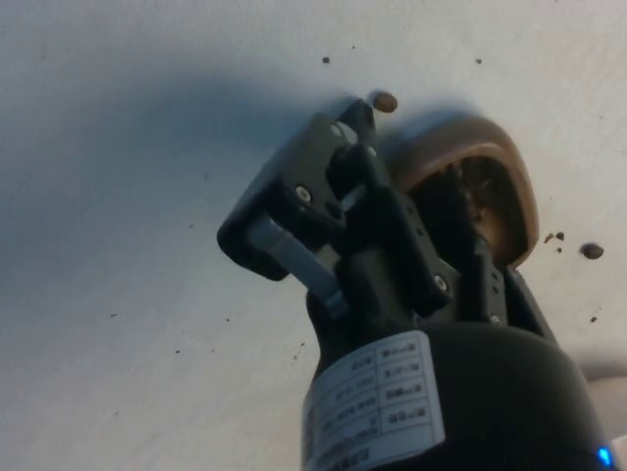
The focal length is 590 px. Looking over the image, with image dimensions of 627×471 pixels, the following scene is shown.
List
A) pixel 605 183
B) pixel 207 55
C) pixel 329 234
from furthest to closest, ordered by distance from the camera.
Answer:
pixel 605 183
pixel 207 55
pixel 329 234

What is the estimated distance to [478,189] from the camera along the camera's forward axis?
0.257m

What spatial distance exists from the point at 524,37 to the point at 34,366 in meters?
0.290

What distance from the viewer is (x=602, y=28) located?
23.5cm

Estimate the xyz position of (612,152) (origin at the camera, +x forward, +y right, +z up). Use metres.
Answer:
(0.277, 0.137, 0.043)

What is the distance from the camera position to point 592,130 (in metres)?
0.268

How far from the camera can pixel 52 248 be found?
27.3cm

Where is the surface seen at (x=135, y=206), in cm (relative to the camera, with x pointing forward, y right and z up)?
(26.3, -7.9, 1.7)

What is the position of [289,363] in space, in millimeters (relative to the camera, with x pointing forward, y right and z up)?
(353, -15, -70)

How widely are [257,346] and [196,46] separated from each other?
17.7 centimetres

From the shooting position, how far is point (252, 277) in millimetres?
301

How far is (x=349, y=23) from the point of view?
221 mm

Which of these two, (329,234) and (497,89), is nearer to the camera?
(329,234)

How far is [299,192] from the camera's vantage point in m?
0.157

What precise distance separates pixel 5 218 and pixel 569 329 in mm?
313

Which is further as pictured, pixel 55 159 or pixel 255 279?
pixel 255 279

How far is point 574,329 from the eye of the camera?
36.6 cm

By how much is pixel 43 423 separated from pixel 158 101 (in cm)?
23.1

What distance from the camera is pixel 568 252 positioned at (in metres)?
0.319

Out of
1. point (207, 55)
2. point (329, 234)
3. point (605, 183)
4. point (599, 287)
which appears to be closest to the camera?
point (329, 234)

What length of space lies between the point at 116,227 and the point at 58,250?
0.099ft

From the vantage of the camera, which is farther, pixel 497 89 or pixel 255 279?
pixel 255 279

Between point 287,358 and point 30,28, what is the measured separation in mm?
216
